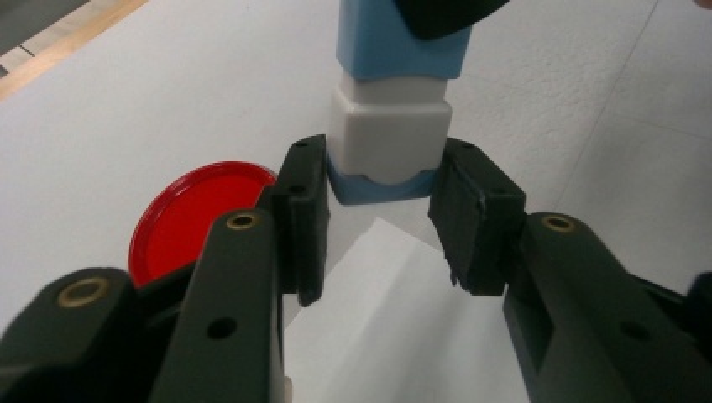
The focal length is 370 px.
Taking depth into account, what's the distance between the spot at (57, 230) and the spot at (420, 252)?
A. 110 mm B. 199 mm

B.

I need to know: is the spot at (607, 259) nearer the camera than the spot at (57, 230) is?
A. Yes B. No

A.

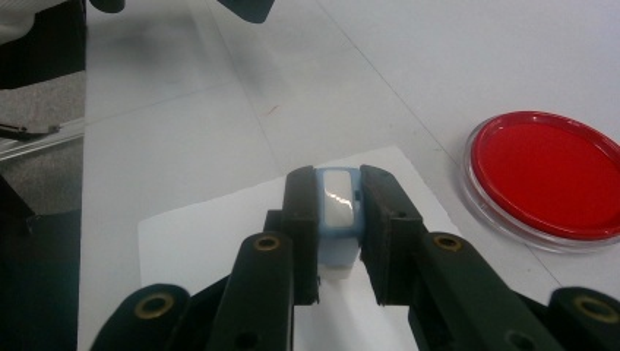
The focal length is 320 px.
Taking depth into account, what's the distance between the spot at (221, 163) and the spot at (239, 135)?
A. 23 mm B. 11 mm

A.

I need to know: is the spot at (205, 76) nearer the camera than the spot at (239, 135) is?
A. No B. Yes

A.

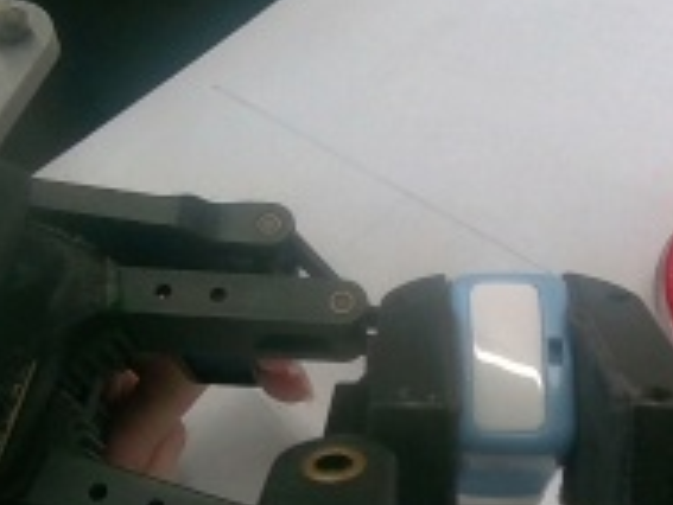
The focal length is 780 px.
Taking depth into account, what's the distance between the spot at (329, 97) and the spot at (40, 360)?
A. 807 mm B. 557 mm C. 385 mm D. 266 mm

D.

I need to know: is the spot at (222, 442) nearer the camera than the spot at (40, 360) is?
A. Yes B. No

B.

